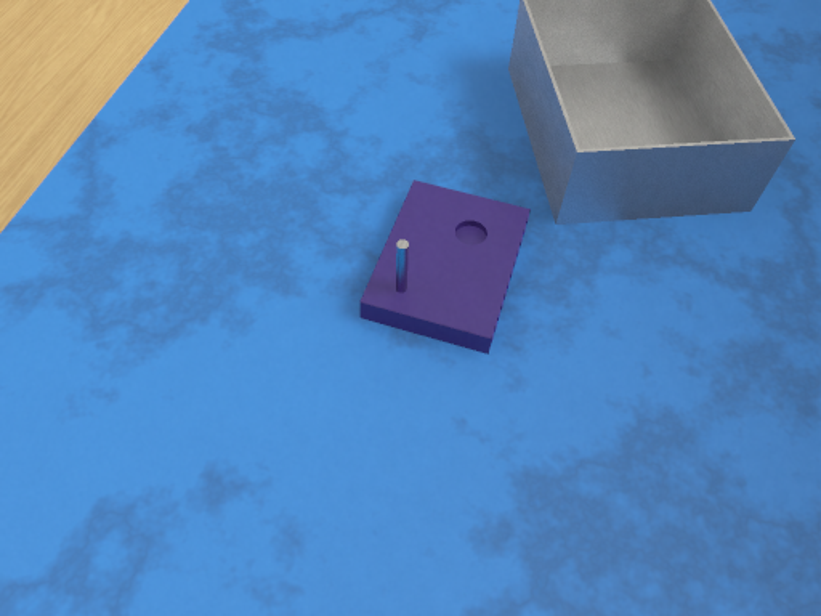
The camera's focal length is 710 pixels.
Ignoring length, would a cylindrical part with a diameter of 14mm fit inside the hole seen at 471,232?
Yes.
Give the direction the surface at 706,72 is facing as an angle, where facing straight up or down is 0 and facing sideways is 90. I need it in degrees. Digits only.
90
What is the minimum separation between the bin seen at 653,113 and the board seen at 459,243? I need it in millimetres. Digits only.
20
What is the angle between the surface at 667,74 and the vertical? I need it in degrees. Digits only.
89
